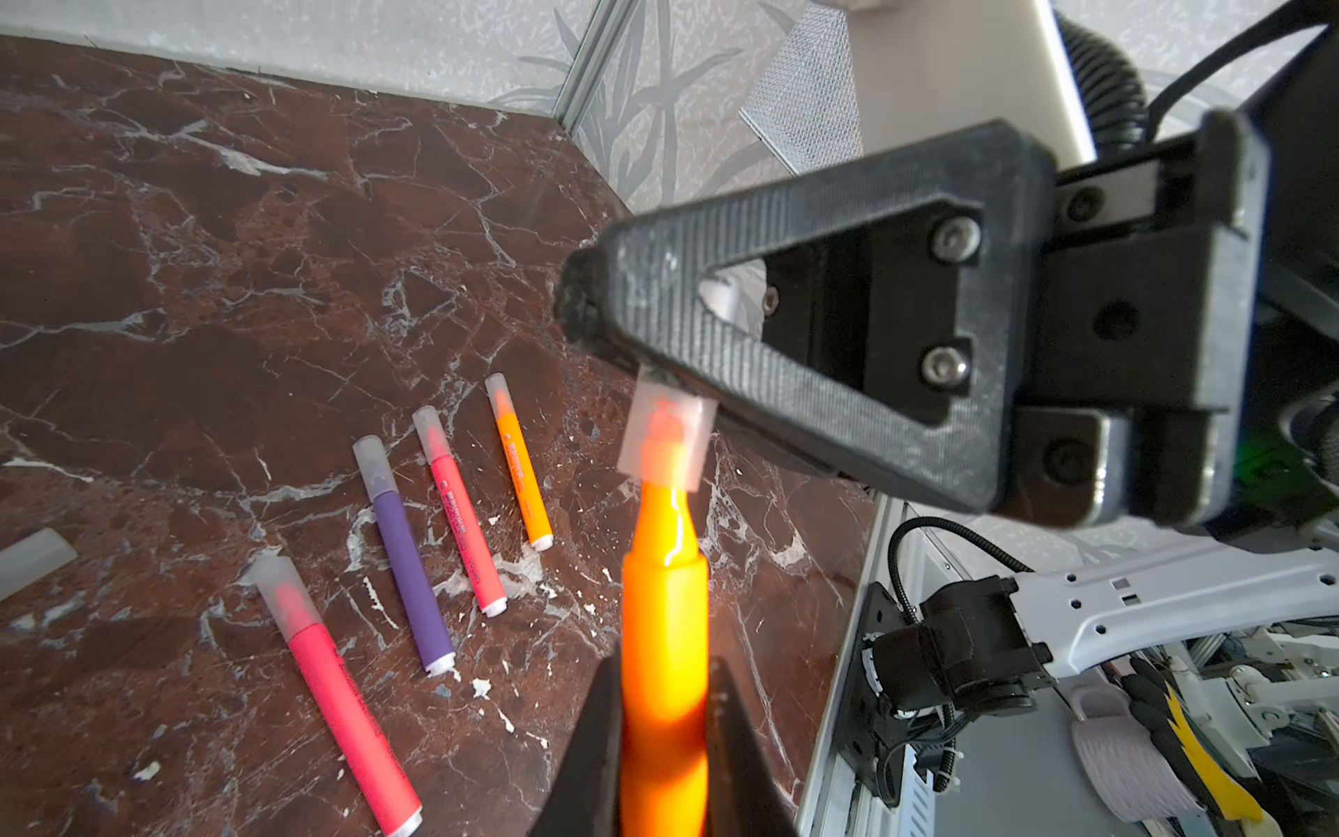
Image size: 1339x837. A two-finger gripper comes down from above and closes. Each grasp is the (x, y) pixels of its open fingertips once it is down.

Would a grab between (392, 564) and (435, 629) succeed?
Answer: No

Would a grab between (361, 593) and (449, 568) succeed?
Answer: Yes

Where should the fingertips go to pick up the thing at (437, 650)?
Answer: [[363, 564], [430, 541]]

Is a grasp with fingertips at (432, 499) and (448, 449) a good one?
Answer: No

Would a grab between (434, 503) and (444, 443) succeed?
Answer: No

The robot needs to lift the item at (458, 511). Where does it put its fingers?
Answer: [[425, 518], [480, 502]]

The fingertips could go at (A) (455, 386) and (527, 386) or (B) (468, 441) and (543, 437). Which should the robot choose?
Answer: B

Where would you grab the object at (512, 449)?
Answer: [[490, 462], [536, 457]]

